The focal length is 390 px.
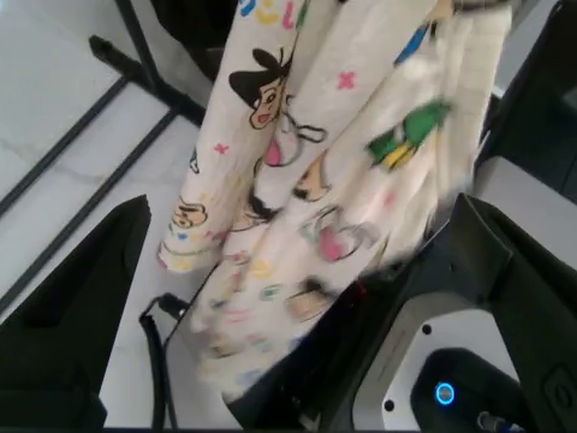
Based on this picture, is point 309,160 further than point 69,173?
No

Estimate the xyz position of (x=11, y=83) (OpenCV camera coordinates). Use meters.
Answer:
(-0.641, -0.308, 0.865)

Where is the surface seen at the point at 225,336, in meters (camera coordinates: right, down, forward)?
(-0.061, 0.115, 0.371)

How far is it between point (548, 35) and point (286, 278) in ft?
1.092

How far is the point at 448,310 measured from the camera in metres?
0.305

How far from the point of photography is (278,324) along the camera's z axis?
1.151 ft

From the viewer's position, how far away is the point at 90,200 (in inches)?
31.46

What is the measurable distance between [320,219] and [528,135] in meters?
0.230

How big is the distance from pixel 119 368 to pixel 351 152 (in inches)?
27.46

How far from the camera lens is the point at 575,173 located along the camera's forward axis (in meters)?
0.339

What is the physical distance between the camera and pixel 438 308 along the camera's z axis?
12.05 inches

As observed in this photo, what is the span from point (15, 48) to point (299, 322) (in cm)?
99.0

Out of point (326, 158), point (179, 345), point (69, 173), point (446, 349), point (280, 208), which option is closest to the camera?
point (326, 158)

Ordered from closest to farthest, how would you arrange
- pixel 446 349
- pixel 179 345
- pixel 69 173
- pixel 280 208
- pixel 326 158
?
1. pixel 326 158
2. pixel 280 208
3. pixel 446 349
4. pixel 179 345
5. pixel 69 173

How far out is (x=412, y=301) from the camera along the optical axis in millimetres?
313

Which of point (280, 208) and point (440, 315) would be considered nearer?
point (280, 208)

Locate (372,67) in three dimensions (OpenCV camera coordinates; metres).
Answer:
(0.035, -0.062, 0.163)

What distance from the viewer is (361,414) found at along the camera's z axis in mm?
284

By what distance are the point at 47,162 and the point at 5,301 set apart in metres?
0.296

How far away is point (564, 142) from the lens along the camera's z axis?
34.4 centimetres

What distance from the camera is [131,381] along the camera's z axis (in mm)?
705

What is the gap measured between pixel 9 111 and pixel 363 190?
0.953 m

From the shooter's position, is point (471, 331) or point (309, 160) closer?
point (309, 160)
